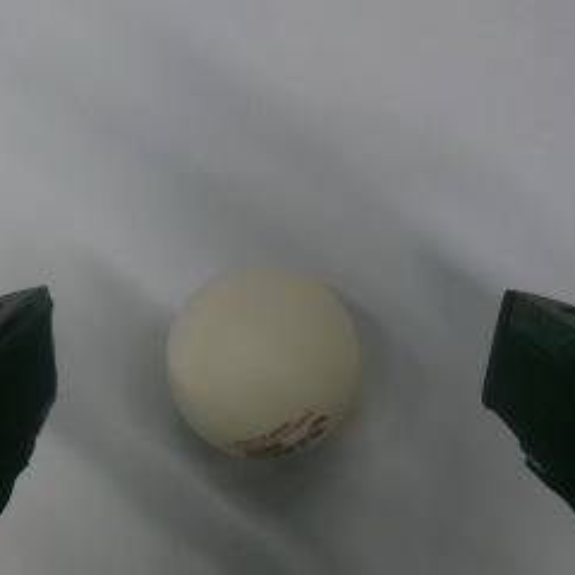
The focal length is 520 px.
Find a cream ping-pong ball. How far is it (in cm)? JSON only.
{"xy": [262, 360], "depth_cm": 9.4}
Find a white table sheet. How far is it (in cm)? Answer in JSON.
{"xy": [214, 123], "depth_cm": 14.4}
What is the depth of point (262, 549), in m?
0.121
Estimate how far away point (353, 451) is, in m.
0.126
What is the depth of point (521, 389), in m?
0.084
